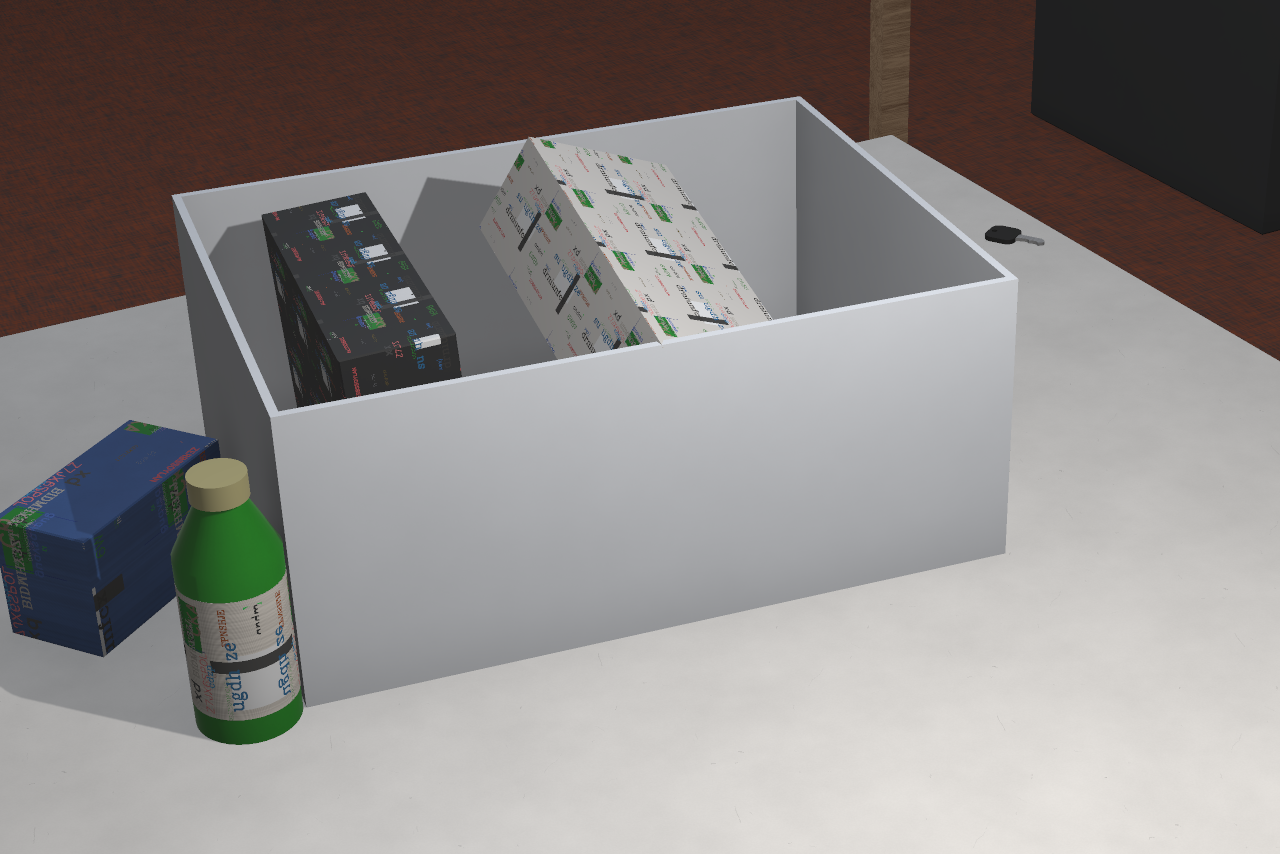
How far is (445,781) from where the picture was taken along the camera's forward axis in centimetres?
114.1

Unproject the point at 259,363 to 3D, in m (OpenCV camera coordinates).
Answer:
(-0.234, -0.039, 1.432)

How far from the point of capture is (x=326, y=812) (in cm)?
112.3

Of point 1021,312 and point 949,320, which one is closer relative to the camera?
point 949,320

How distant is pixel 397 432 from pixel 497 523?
79mm

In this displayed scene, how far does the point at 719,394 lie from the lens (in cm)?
119.8

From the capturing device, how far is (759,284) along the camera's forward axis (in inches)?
60.06

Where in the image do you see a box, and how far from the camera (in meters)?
(611, 252), 1.226 meters

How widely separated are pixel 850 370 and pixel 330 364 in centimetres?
27.2

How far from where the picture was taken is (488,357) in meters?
1.48

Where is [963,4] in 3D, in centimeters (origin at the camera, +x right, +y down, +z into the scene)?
(60.2, -78.7, 432.9)

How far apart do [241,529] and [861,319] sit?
1.099 ft

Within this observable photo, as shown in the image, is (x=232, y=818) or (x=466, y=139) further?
(x=466, y=139)

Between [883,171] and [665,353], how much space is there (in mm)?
255

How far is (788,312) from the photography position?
1543 millimetres

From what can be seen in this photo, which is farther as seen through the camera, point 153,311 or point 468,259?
point 153,311

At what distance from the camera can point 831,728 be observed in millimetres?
1169

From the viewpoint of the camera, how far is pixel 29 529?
122.7 cm

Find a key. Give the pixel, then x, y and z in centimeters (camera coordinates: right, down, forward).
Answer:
(1010, 236), at (26.8, -13.8, 168.3)
